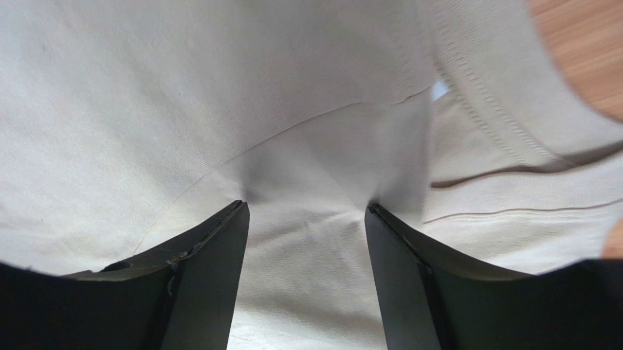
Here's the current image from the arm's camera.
**Which is farther from the spot the photo was taken from, the point at (x=324, y=212) or the point at (x=494, y=51)?**
the point at (x=324, y=212)

**Which is farther from the spot the photo was taken from, the point at (x=536, y=65) or the point at (x=404, y=210)?**
the point at (x=404, y=210)

**What distance separates the point at (x=27, y=34) from the camera?**
117 mm

**Would you say the point at (x=463, y=14) lies more than 190 mm from where the camera is? Return a boolean.**
false

**What's the distance between the point at (x=277, y=44) and the point at (x=404, y=210)?**
98 mm

**What's the camera's distance to the point at (x=277, y=44)?**
112 mm

